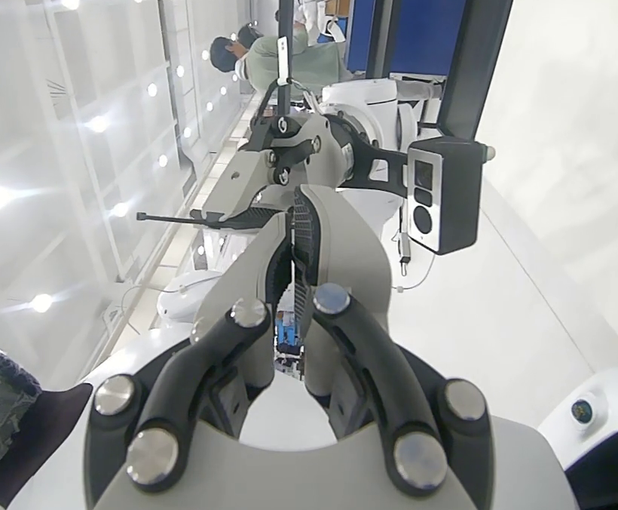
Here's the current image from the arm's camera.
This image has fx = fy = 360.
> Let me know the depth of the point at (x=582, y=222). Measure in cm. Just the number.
42
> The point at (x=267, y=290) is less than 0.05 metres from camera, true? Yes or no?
no
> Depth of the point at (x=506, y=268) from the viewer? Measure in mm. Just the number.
1692
